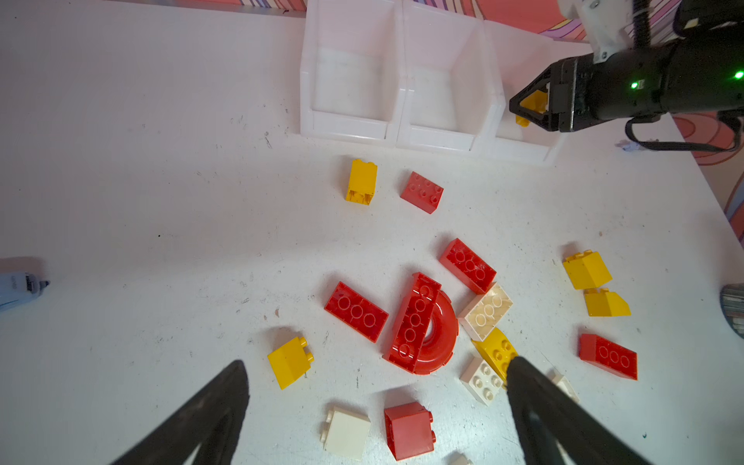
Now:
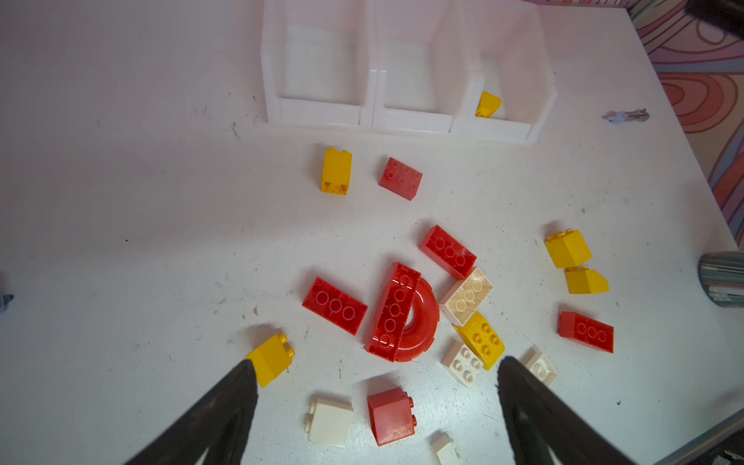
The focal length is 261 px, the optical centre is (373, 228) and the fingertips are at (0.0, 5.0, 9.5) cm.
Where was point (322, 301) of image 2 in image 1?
[343, 306]
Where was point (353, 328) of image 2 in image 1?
[374, 335]
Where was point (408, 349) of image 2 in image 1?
[427, 362]
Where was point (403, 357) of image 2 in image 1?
[422, 370]
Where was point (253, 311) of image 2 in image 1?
[274, 312]
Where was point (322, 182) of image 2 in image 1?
[347, 191]
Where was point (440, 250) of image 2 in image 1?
[460, 263]
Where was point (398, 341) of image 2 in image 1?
[417, 352]
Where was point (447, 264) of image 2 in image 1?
[467, 277]
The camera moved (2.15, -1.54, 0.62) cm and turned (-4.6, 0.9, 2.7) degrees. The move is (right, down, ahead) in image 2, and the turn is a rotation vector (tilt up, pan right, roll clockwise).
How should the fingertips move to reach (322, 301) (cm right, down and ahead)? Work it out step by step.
Match in image 1: (343, 306)
Lens distortion: small
Without the rotation = (343, 306) rotated by (4.6, -0.9, -2.7) degrees = (343, 285)
Shift in x = 343 − 322 = 21 px
Pixels from centre = 343 − 373 = -30 px
Depth = (focal length × move right − pixels from centre × move ahead) / shift = (261 × 2.15 − (-30) × 0.62) / 21 = (561.15 − (-18.6)) / 21 = 579.75 / 21 = 27.6 cm
Right of the camera ≈ -5.4 cm
Down from the camera ≈ 7.2 cm
From the fingertips = (right, down, depth) − fingertips = (-5.4, 7.2, 27.6) − (0.0, 5.0, 9.5) = (-5.4, 2.2, 18.1) cm
Between the fingers? no
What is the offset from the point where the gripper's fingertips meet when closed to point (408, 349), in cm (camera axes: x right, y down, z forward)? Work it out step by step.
Match in image 1: (427, 362)
Lens distortion: small
Without the rotation = (427, 362) rotated by (4.6, -0.9, -2.7) degrees = (426, 334)
Shift in x = 426 − 408 = 18 px
Pixels from centre = 426 − 373 = 53 px
Depth = (focal length × move right − pixels from centre × move ahead) / shift = (261 × 2.15 − 53 × 0.62) / 18 = (561.15 − 32.86) / 18 = 528.29 / 18 = 29.3 cm
Right of the camera ≈ 3.9 cm
Down from the camera ≈ 12.8 cm
From the fingertips = (right, down, depth) − fingertips = (3.9, 12.8, 29.3) − (0.0, 5.0, 9.5) = (3.9, 7.8, 19.8) cm
Between the fingers? no
